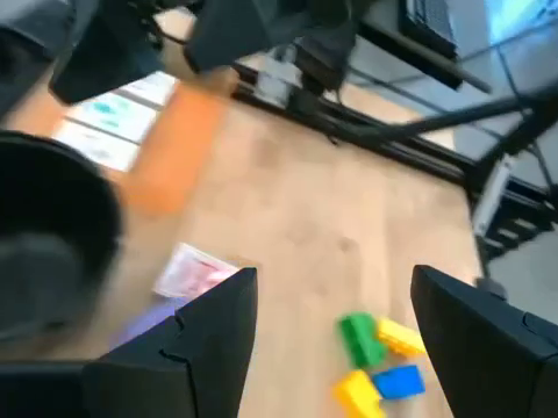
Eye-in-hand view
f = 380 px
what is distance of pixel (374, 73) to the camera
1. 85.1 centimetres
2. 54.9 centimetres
1

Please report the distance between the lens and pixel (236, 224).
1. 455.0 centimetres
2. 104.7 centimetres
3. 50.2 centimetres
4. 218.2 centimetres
3

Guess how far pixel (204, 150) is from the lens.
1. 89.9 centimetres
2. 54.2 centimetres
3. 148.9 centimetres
2

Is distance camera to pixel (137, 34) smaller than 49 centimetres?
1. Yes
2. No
1

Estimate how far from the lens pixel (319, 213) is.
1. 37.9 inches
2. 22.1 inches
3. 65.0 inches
2

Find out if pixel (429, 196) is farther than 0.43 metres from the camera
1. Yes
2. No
1

